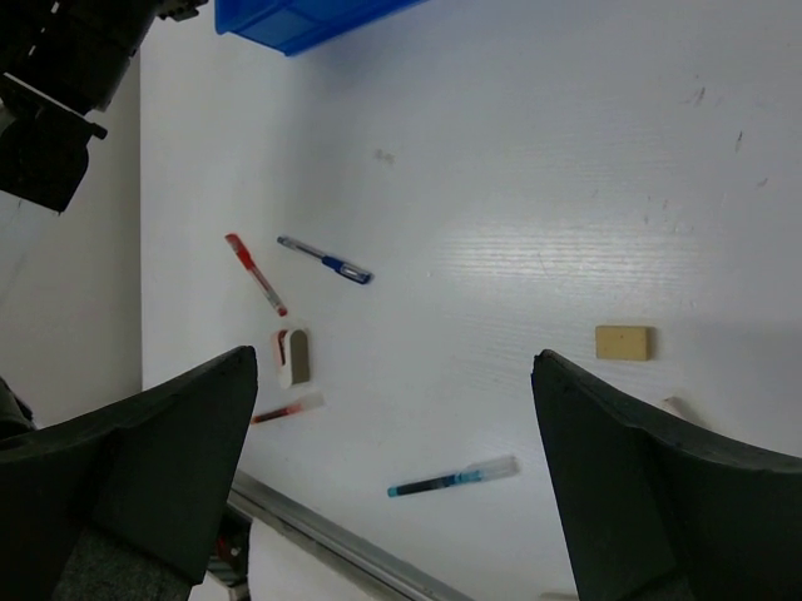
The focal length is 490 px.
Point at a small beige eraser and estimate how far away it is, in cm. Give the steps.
Position in the image: (619, 343)
Opposite edges: (597, 343), (649, 343)
Apparent size = 649 - 597 = 52 px
Real size ≈ 3.2 cm
Depth = focal length × real size / apparent size = 490 × 3.2 / 52 = 30.2 cm
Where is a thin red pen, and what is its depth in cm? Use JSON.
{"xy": [232, 238], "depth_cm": 62.8}
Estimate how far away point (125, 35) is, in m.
0.371
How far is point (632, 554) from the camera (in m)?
0.081
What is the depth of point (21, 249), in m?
0.372
